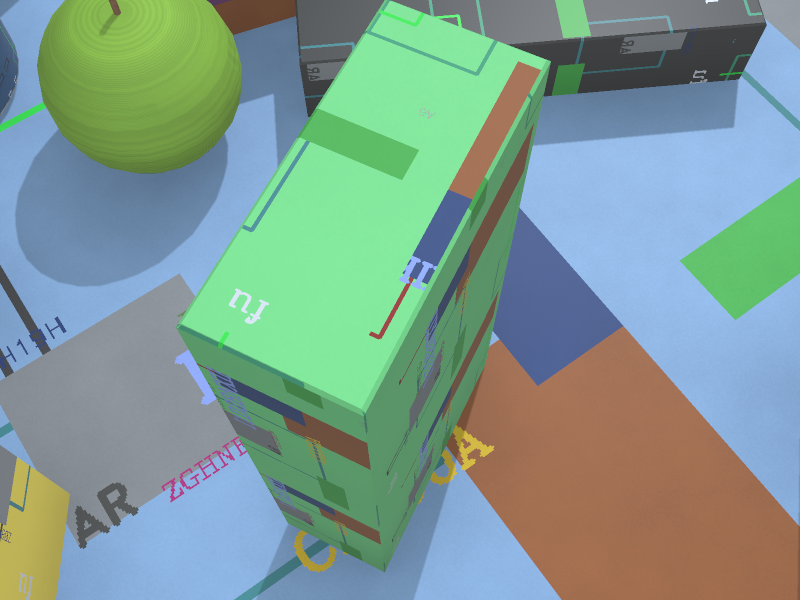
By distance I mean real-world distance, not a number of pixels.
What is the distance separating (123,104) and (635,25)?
200 millimetres

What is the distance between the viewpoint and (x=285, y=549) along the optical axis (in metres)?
0.327

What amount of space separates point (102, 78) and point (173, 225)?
0.228ft

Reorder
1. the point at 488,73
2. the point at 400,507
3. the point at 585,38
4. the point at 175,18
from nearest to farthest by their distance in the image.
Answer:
1. the point at 488,73
2. the point at 400,507
3. the point at 175,18
4. the point at 585,38

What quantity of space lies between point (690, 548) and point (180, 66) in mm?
246

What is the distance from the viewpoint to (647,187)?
0.386 m

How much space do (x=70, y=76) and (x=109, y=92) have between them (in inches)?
0.63

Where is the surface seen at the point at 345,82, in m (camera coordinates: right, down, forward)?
(-0.011, -0.044, 0.190)

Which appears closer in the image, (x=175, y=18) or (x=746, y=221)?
(x=175, y=18)

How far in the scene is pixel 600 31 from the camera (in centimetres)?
37.4

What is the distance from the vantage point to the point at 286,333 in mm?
168

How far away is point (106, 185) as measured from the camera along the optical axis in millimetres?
388

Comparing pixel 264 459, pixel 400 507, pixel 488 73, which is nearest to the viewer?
pixel 488 73

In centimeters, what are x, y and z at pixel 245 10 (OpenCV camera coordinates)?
(-6.7, -12.5, 40.9)

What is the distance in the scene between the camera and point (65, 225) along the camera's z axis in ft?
1.248

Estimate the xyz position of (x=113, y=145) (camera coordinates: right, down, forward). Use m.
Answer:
(-0.105, -0.057, 0.346)

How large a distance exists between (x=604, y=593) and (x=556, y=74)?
206 millimetres

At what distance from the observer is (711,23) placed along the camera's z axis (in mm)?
375

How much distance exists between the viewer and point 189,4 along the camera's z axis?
346 mm

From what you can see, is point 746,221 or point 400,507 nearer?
point 400,507

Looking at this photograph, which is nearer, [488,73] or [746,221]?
[488,73]

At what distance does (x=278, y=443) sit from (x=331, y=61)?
198 millimetres

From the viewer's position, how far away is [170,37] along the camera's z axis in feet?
1.103
